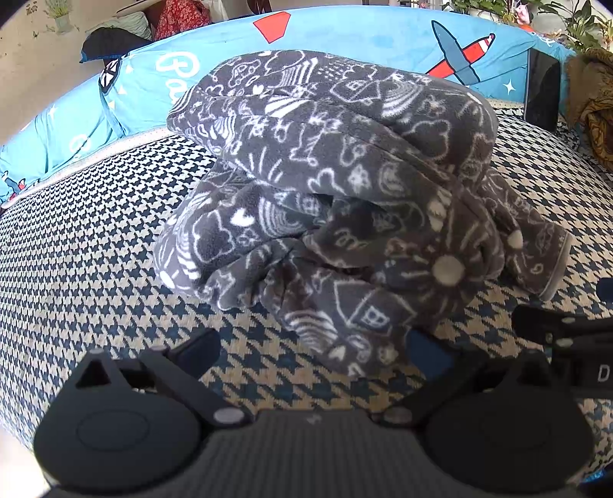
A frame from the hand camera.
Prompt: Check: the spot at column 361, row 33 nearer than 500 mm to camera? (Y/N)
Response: Y

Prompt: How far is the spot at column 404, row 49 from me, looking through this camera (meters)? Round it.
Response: Approx. 0.34 m

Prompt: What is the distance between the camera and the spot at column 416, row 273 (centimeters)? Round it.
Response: Approx. 13 cm

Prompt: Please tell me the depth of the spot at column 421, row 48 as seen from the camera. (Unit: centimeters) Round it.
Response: Approx. 34 cm

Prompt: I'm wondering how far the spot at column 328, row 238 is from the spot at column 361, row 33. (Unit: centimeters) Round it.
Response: Approx. 39 cm

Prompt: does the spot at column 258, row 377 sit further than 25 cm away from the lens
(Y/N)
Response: N

